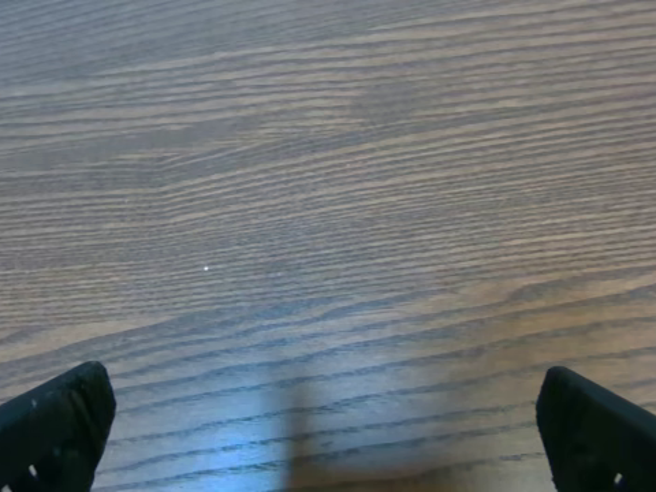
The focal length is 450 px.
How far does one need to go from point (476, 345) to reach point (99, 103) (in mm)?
251

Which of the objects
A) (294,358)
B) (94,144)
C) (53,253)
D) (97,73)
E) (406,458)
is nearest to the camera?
(406,458)

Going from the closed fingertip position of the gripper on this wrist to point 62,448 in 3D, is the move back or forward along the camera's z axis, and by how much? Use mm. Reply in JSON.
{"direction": "back", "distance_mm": 17}

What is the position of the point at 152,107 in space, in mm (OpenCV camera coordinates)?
(-103, -81, 261)

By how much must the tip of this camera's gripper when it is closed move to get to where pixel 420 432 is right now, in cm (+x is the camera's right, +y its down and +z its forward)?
(3.7, 4.1, 7.4)

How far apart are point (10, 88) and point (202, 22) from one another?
13.1 cm

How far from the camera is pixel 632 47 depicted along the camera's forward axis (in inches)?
9.38

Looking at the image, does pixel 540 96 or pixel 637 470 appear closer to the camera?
pixel 637 470

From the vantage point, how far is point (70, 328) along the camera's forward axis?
0.682 feet

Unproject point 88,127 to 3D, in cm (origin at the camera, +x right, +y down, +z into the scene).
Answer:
(-14.1, -7.0, 26.0)

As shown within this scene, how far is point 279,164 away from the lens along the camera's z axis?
0.764ft

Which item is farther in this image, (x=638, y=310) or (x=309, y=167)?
(x=309, y=167)

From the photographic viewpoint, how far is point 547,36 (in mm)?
248

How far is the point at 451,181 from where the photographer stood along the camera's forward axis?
0.712 ft

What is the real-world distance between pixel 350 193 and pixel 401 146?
0.04 metres

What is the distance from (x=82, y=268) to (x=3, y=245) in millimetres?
52

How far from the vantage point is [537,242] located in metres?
0.20

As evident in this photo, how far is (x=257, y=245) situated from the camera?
0.705 feet

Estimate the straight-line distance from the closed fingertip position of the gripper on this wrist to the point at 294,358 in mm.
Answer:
93

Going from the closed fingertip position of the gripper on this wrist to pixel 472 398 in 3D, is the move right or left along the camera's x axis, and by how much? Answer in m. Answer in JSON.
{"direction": "right", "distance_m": 0.058}

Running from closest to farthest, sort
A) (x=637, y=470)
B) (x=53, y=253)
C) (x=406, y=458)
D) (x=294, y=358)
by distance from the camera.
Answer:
(x=637, y=470) → (x=406, y=458) → (x=294, y=358) → (x=53, y=253)

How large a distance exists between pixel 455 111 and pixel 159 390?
0.20 metres

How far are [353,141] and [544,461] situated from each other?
0.541 ft

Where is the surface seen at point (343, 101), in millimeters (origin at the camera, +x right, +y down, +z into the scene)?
(9, -79, 246)

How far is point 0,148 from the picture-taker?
26.2 cm

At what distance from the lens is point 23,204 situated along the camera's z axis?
0.795 feet
